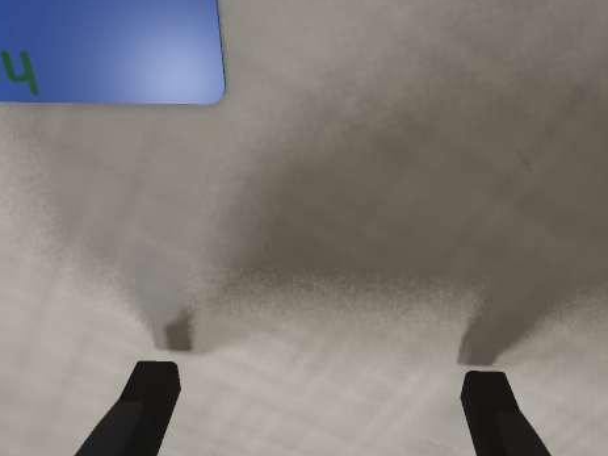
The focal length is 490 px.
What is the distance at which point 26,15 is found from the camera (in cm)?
7.8

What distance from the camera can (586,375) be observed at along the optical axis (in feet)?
0.346

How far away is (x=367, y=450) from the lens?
4.84 inches

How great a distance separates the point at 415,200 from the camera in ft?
0.289

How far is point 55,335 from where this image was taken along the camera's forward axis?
11.1 centimetres

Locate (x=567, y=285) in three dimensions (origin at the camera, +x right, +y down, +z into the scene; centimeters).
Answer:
(5.3, 1.2, 9.5)

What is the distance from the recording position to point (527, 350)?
0.103 meters

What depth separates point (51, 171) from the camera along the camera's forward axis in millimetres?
91

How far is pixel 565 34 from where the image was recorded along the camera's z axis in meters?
0.073

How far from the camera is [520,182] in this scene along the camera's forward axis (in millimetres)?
85

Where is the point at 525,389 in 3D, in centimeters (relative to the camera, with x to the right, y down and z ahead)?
(5.1, 3.7, 10.9)
